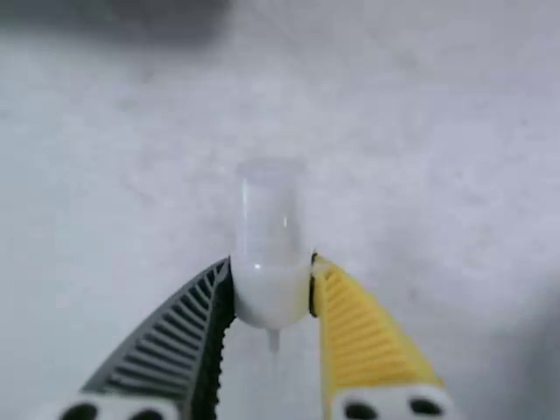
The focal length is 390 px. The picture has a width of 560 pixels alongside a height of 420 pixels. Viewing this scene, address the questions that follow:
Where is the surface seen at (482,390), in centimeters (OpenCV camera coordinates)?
(10.3, 9.2, 20.1)

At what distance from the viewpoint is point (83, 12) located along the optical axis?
17.3 cm

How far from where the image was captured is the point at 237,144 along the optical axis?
0.182 metres

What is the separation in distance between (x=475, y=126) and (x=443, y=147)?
1.4cm

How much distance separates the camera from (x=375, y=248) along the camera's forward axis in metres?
0.185

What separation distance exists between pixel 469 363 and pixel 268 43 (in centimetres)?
17.8

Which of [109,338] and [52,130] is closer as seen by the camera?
[52,130]

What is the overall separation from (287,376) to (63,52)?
0.678 ft

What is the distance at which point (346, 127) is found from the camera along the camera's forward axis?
0.166 meters

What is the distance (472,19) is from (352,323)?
0.380 feet

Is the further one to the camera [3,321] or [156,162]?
[3,321]

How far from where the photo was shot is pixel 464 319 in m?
0.188

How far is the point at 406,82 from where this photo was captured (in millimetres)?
154

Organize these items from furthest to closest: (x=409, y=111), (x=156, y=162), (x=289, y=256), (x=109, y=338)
(x=109, y=338)
(x=156, y=162)
(x=409, y=111)
(x=289, y=256)

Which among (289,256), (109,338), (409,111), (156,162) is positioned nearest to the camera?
(289,256)

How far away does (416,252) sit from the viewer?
181 mm

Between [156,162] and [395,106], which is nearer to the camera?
[395,106]

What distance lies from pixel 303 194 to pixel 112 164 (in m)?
0.100

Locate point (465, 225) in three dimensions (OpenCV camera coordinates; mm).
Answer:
(80, 6, 171)

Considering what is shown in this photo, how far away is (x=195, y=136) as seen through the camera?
18.5 centimetres

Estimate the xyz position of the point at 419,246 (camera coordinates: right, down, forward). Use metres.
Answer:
(0.063, 0.016, 0.179)

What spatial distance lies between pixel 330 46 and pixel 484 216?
0.312ft

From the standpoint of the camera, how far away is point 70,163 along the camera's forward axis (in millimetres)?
208
